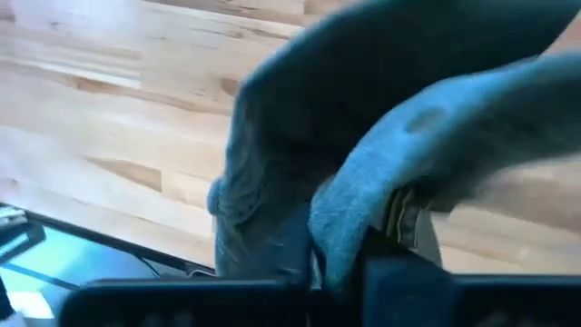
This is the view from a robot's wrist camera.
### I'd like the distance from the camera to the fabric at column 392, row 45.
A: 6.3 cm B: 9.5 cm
B

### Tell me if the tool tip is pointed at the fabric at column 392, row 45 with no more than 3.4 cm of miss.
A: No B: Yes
A

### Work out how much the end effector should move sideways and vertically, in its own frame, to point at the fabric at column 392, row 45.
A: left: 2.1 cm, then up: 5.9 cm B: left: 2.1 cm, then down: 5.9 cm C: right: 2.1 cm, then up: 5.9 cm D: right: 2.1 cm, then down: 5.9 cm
C

